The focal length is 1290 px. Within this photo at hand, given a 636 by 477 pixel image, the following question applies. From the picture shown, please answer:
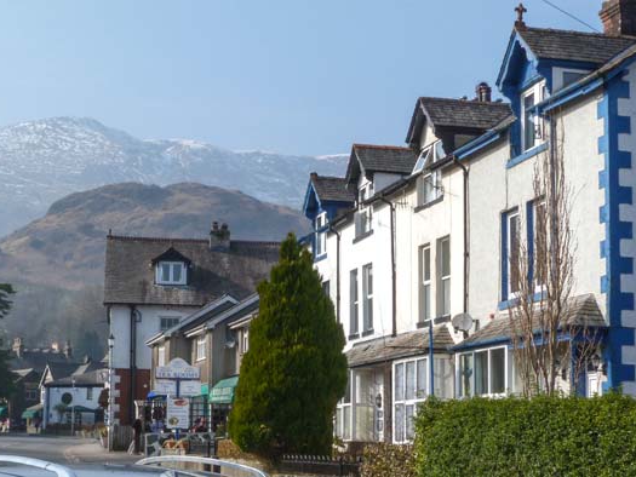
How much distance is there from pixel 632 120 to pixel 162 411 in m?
44.6

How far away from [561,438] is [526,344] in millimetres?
5475

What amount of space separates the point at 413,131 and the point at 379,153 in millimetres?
3279

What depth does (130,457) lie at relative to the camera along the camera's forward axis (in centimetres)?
4885

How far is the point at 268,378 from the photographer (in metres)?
27.0

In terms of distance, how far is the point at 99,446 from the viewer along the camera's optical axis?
2574 inches

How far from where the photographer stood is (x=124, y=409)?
6640 cm

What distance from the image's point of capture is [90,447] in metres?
63.4

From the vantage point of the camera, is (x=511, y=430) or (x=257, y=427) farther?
(x=257, y=427)

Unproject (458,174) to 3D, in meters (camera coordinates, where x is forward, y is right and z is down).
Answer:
(27.25, 2.97, -1.34)

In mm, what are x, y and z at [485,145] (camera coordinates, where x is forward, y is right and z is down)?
(25452, 3302, -1830)

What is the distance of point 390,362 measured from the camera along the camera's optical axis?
2915 cm

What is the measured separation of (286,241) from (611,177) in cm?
940

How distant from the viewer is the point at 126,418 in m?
66.4

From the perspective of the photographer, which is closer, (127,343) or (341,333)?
(341,333)

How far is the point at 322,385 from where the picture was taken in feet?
89.2

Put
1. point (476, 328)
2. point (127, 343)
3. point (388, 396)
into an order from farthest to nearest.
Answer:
1. point (127, 343)
2. point (388, 396)
3. point (476, 328)

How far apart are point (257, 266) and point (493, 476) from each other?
55788 millimetres

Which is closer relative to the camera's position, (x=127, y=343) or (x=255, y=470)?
(x=255, y=470)

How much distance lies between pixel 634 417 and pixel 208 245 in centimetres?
5908

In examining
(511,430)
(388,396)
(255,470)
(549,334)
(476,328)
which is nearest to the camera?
(255,470)

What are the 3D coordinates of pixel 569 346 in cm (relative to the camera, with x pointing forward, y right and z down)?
(2058, 402, 173)

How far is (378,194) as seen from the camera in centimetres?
3183
